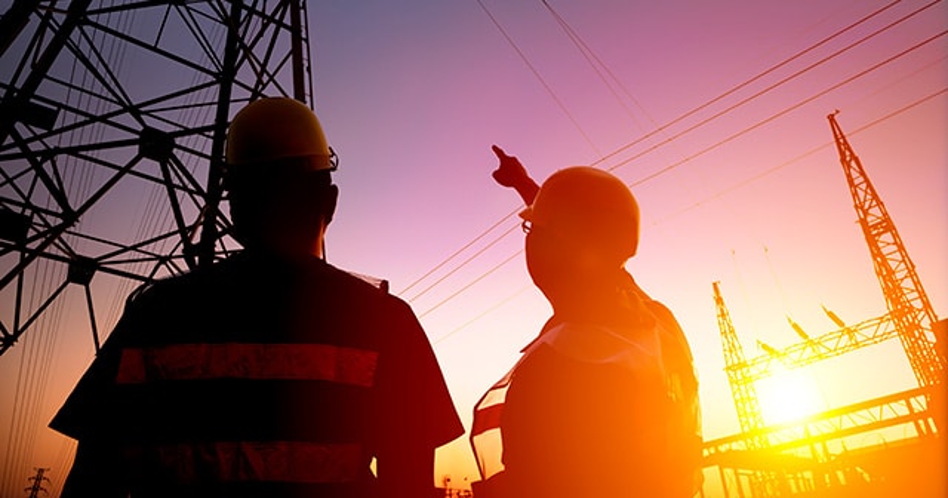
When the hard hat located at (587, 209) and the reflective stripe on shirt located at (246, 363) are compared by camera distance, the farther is the hard hat.
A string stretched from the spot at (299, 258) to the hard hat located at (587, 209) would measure 25.9 in.
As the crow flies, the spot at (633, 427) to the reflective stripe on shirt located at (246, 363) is 29.7 in.
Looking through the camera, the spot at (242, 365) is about 42.0 in away.
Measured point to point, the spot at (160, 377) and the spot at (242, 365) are 5.6 in apart.
